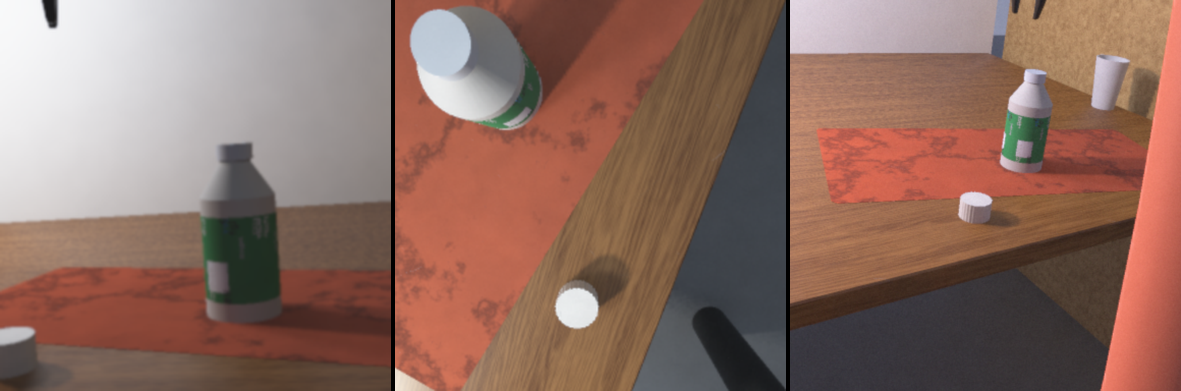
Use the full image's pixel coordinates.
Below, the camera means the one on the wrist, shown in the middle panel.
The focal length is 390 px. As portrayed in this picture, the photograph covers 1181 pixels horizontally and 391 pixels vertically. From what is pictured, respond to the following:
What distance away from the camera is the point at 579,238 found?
34.9 centimetres

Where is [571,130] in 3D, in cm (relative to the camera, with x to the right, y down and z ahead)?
(-1.7, -5.3, 34.0)

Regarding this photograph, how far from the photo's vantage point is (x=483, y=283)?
13.92 inches

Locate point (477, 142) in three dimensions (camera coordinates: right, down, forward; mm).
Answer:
(-99, -44, 342)

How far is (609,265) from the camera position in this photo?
0.35 meters

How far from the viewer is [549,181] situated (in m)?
0.34

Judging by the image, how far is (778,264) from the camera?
1009 mm

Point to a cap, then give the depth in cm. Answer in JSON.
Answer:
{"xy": [576, 305], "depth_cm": 33.2}

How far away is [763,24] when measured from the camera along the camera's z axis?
13.07 inches

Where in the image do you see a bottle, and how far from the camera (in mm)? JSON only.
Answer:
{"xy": [475, 68], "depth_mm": 215}

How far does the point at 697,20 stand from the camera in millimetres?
332

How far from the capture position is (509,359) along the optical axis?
0.36 m
